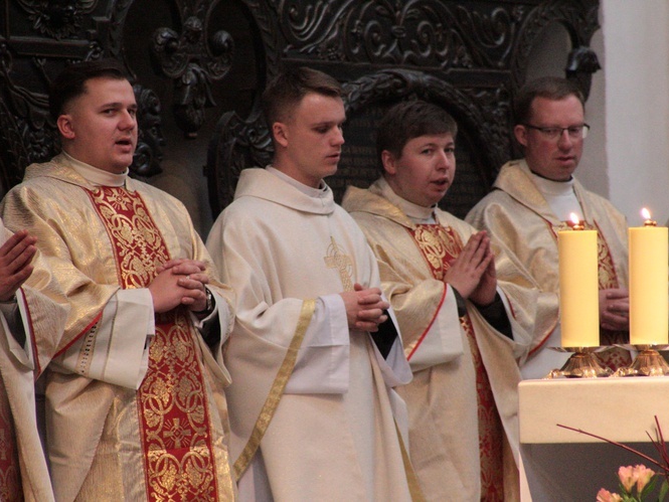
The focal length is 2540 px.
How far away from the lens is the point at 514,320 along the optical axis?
11460 millimetres

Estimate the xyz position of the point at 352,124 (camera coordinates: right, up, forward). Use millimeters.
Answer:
(96, 669, 13383)

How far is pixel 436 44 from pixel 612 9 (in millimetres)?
2081

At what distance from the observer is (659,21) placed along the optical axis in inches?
647

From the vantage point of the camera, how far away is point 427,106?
11.8m

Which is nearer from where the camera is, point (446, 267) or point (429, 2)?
point (446, 267)

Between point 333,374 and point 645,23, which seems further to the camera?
point 645,23

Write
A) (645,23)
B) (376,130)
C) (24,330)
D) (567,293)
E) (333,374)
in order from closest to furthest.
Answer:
(567,293) → (24,330) → (333,374) → (376,130) → (645,23)

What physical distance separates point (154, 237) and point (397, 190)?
241cm

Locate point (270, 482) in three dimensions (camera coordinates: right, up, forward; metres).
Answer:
(-0.25, -0.89, 9.80)

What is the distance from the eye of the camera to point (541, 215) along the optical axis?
41.2ft

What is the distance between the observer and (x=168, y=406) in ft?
29.8

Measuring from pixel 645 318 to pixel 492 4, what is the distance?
9.78m

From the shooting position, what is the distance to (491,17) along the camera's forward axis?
1484cm

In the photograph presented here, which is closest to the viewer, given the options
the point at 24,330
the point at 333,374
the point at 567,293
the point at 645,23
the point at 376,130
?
the point at 567,293

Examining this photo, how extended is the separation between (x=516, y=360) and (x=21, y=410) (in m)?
3.97

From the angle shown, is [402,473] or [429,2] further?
[429,2]

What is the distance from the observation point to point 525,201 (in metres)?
12.6

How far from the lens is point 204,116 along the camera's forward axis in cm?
1227

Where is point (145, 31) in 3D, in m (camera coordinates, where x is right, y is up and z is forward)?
(-0.90, 1.04, 12.07)

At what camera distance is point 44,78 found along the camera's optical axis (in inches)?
431

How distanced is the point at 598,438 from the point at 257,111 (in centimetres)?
776

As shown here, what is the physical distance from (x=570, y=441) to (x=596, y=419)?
7 cm
